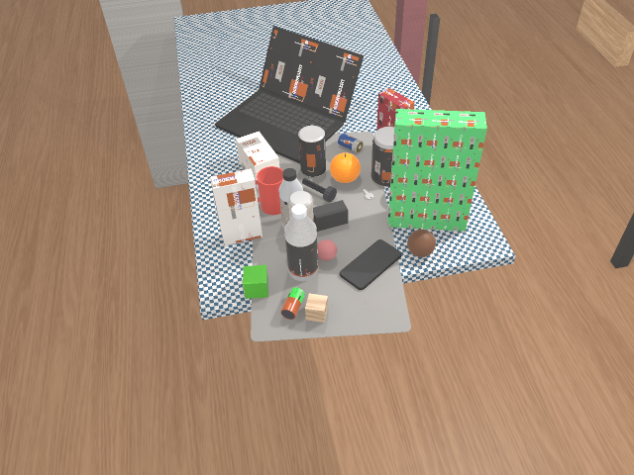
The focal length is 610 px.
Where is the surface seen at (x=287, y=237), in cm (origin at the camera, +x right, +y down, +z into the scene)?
(-6.0, -0.1, 126.4)

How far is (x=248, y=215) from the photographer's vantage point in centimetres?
138.1

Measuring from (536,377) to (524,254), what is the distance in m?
0.58

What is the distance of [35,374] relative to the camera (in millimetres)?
2237

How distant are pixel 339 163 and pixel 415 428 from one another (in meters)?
1.02

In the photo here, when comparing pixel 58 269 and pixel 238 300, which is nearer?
pixel 238 300

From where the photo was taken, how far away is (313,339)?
230.2 centimetres

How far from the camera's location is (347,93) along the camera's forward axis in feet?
5.58

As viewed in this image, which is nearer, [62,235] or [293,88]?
[293,88]

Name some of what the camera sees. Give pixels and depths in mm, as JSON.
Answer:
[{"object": "bolt", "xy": [326, 192], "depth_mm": 1497}, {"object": "can", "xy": [312, 150], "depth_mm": 1517}, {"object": "phone", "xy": [370, 264], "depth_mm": 1366}, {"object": "ball", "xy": [421, 242], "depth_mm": 1343}]

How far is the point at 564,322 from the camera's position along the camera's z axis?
2.32 m

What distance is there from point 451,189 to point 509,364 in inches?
43.28

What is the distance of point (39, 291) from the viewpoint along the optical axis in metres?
2.50

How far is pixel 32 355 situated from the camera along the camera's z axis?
7.523ft

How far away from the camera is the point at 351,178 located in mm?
1530

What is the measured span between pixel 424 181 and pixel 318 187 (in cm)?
29.4

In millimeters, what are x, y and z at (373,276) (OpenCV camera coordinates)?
(125, 86, 1342)
